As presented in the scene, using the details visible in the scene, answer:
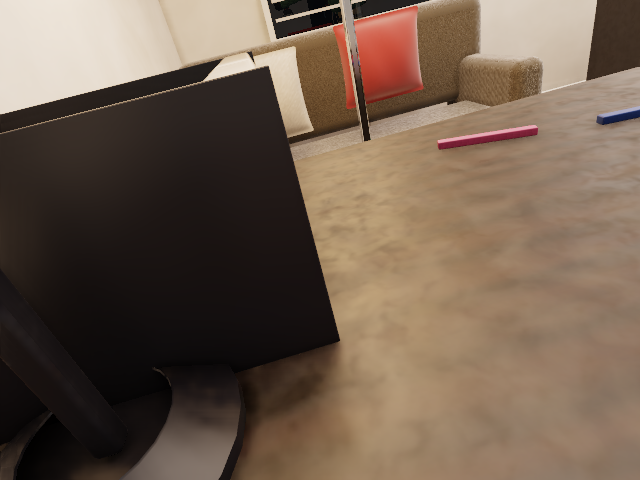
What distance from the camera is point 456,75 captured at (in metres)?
2.323

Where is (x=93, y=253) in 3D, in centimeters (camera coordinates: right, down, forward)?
(-14.0, 0.8, 22.8)

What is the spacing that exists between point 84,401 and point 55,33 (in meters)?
1.045

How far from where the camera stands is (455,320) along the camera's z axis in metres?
0.295

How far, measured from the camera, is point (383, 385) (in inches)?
10.20

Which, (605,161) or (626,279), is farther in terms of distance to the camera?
(605,161)

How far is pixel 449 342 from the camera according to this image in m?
0.278

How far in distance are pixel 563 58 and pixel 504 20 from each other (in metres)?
0.662

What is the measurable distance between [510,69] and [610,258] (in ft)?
6.290

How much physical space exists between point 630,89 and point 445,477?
2.601ft

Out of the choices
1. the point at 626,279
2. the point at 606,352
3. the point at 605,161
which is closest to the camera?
the point at 606,352

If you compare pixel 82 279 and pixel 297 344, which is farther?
pixel 297 344

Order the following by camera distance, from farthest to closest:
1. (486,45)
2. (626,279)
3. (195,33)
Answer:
(486,45)
(195,33)
(626,279)

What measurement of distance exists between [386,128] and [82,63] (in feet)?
5.149

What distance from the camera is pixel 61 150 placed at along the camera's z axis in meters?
0.198

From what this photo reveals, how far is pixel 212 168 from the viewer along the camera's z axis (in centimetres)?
21.8

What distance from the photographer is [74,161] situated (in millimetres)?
202

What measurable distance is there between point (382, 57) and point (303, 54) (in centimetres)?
56.4

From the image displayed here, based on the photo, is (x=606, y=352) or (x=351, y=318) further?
(x=351, y=318)

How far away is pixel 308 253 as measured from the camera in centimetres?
25.8

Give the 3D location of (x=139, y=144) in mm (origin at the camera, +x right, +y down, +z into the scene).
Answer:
(-100, -53, 204)

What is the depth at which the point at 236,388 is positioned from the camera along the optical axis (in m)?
0.268

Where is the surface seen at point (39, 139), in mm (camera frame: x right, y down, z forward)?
(-147, -53, 194)
